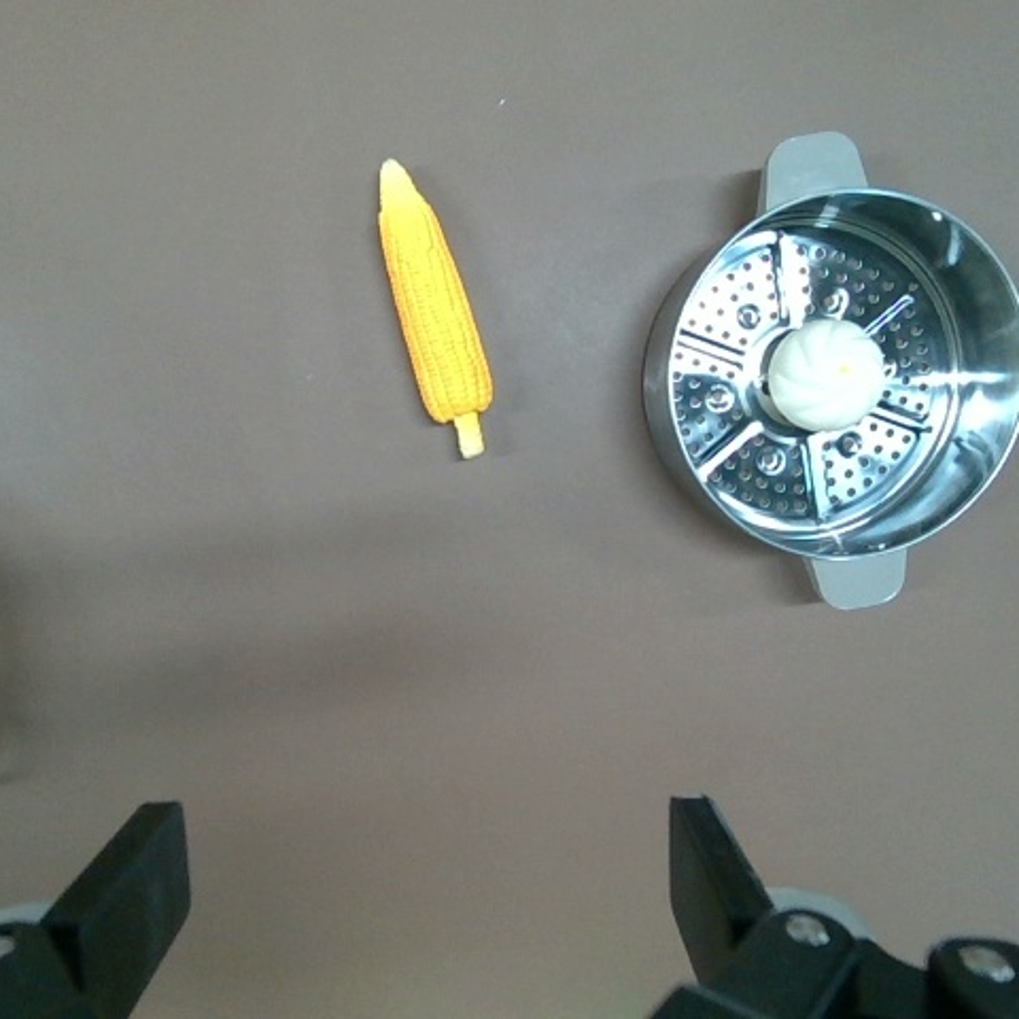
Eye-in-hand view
In reality, the corn at x=448, y=361 is 1.8 in wide.
Measured end to end, the corn at x=448, y=361 is approximately 8.1 in.
The corn at x=448, y=361 has a depth from the camera of 21.8 in.
